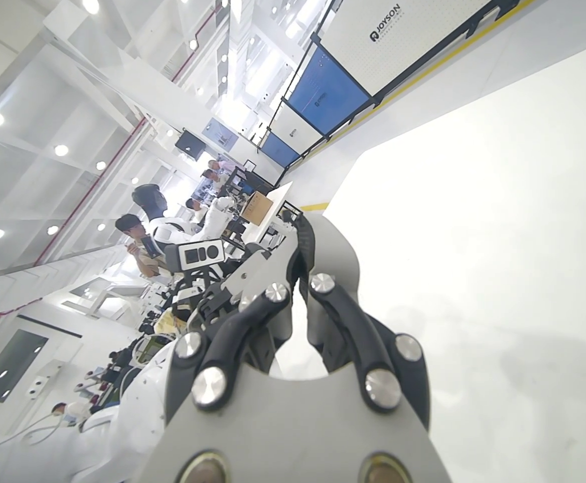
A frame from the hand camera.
Which is nearer to us in this shot, point (x=439, y=2) or point (x=312, y=165)?
A. point (x=312, y=165)
B. point (x=439, y=2)
B.
Looking at this photo, is point (x=127, y=113) farther from the camera than point (x=452, y=379)?
A. No
B. Yes
B.
Give me the depth of point (x=274, y=149).
A. 15.2 feet
B. 10.0 feet
A.
Nearer to camera: point (x=97, y=297), or point (x=300, y=189)?
A. point (x=97, y=297)
B. point (x=300, y=189)
B.
